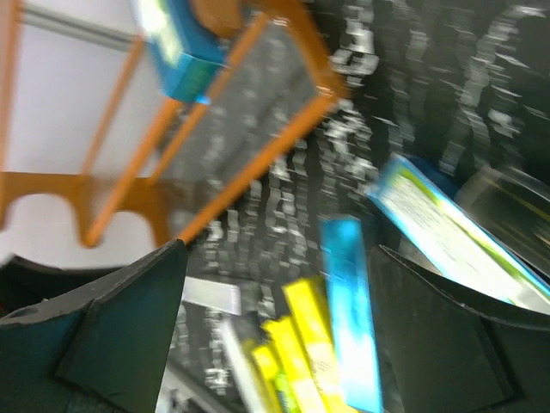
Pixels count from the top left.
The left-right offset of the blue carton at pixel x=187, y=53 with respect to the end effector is 6.7 cm to the left.
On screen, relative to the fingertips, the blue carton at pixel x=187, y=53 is higher.
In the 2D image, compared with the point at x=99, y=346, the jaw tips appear higher.
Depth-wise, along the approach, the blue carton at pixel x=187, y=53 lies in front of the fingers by 17.6 cm.
